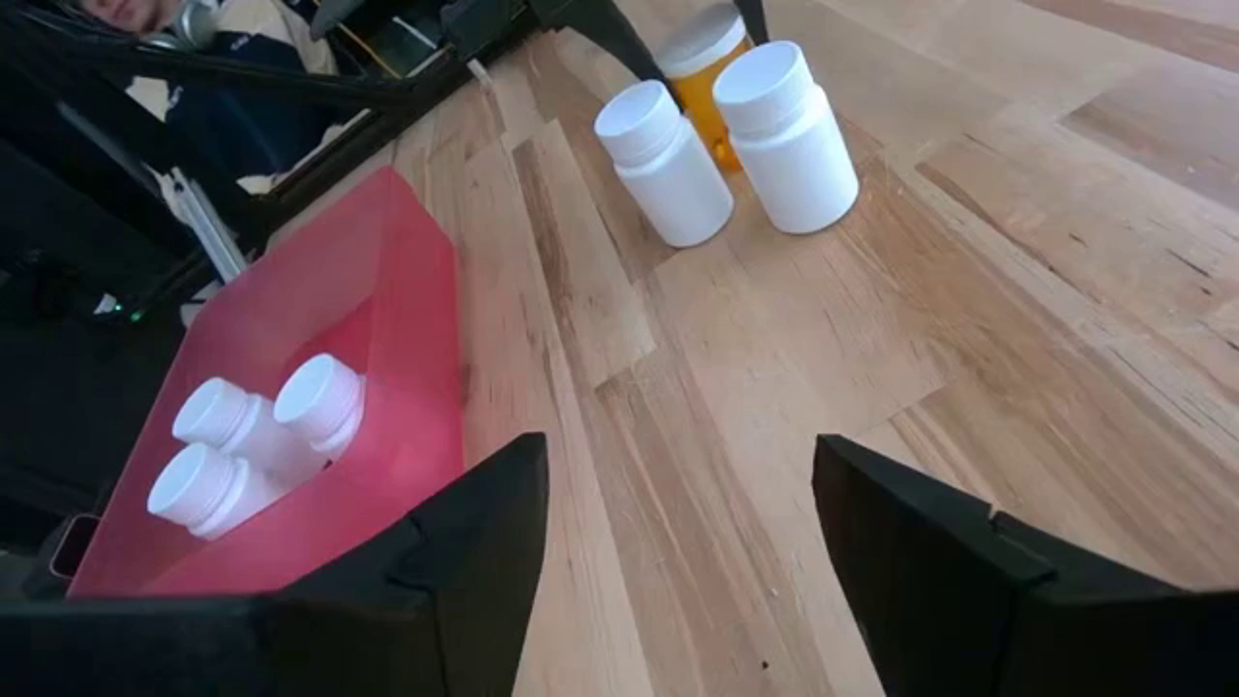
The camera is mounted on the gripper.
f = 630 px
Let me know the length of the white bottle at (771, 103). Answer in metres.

0.076 meters

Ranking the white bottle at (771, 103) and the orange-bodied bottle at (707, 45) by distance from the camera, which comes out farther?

the orange-bodied bottle

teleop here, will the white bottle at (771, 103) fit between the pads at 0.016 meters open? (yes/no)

no

